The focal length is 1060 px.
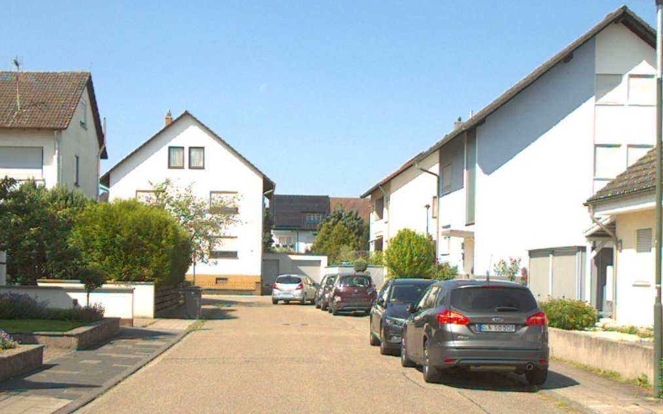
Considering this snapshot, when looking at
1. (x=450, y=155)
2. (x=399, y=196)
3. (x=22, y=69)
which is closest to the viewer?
(x=22, y=69)

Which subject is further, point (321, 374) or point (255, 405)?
point (321, 374)

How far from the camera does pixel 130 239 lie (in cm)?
3432

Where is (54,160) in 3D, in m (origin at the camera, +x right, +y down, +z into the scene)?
(-11.95, -1.94, 45.35)

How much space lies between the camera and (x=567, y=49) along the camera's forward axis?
1678 inches

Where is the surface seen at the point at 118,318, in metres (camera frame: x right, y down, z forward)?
(-5.78, 2.88, 28.52)

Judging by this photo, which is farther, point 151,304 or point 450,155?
point 450,155

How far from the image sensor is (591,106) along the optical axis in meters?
43.5

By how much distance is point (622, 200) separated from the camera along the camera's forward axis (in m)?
25.6

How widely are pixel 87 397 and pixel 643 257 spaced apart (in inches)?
661

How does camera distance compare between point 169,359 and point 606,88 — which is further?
point 606,88

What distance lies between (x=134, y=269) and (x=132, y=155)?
35.8 m

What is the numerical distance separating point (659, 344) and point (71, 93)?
3669cm

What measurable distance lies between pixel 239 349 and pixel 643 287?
10.3 m

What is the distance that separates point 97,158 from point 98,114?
2.59 metres

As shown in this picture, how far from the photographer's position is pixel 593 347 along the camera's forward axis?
18.4 meters

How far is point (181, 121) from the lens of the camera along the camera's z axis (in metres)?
69.8

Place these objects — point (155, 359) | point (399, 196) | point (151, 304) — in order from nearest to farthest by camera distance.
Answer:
point (155, 359)
point (151, 304)
point (399, 196)

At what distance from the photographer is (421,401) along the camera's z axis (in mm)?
13164

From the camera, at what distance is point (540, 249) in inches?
1374

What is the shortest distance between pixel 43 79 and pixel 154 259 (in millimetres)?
19197

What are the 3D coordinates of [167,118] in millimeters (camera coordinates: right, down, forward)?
(-11744, -6054, 75936)

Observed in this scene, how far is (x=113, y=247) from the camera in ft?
113
